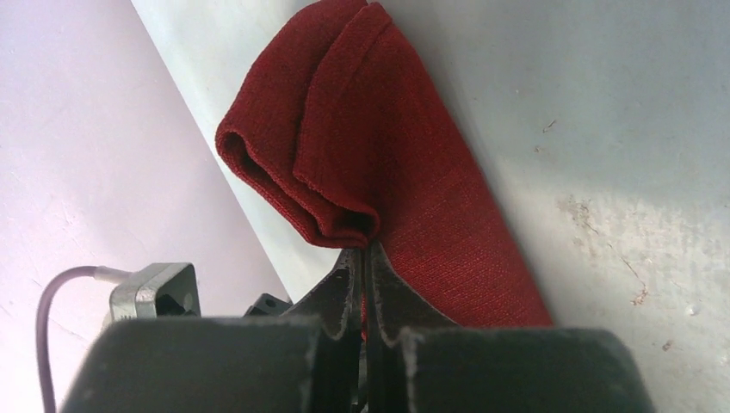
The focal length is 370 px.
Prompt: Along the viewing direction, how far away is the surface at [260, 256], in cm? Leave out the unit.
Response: 66.3

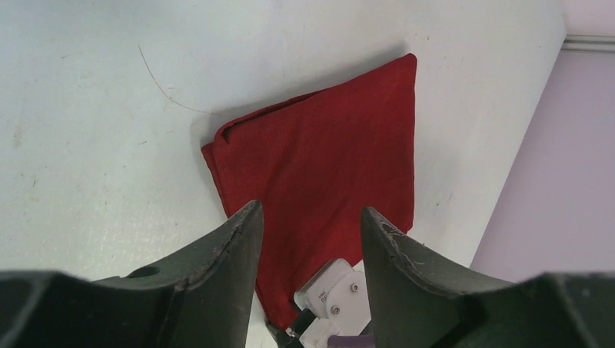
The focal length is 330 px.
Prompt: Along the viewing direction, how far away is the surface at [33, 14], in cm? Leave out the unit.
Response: 16.0

